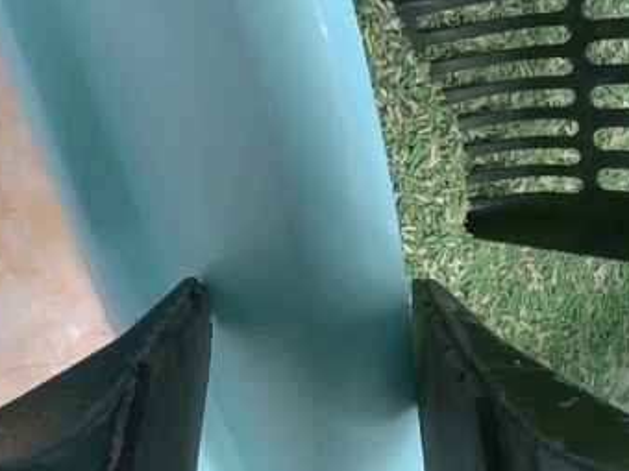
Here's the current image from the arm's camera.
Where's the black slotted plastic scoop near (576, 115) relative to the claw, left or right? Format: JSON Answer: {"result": "right"}
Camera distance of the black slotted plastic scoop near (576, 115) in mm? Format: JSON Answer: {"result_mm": 240}
